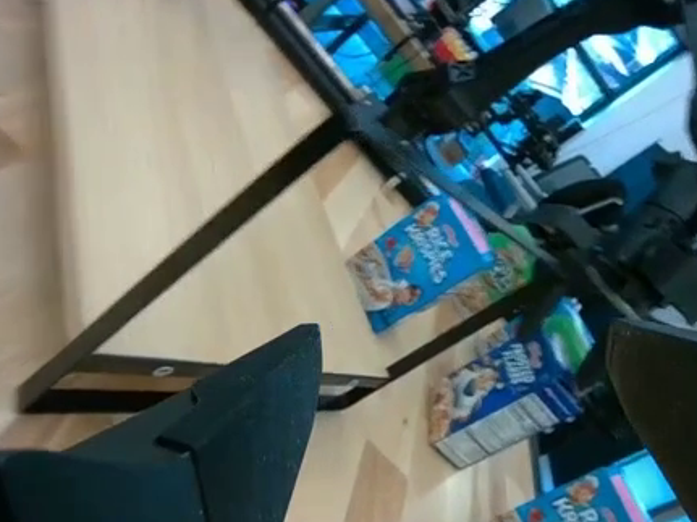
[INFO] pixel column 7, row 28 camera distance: 14 in
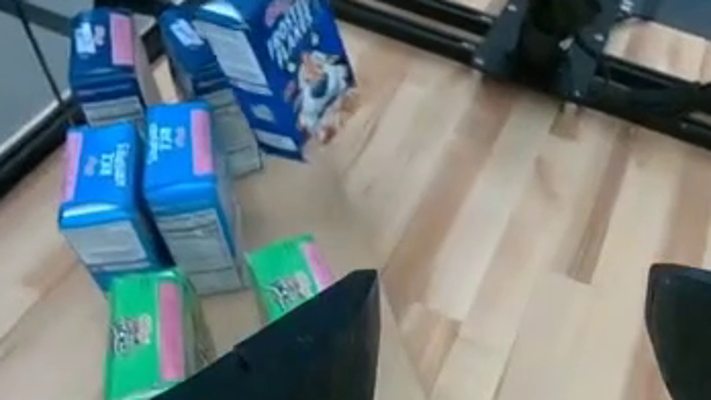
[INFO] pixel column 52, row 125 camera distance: 26 in
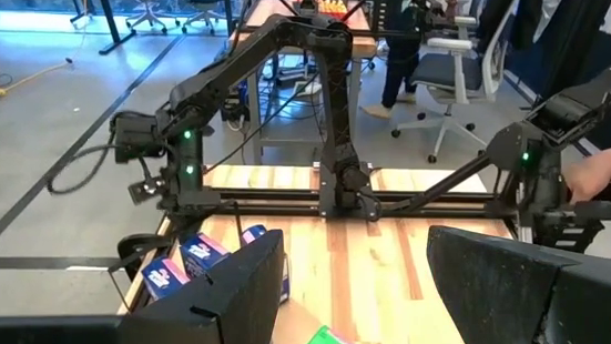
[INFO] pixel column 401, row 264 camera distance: 29 in
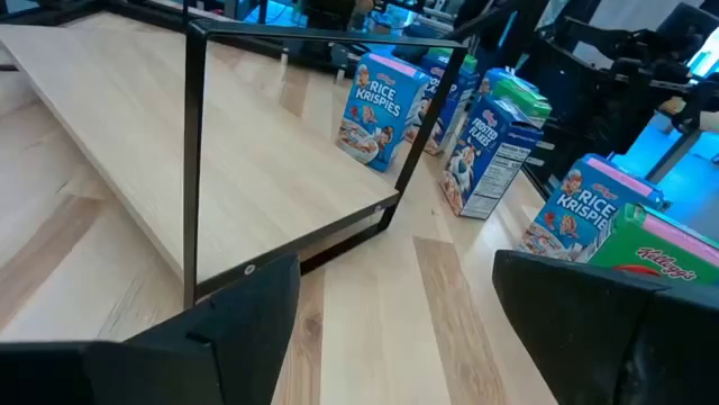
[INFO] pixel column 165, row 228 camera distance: 9 in
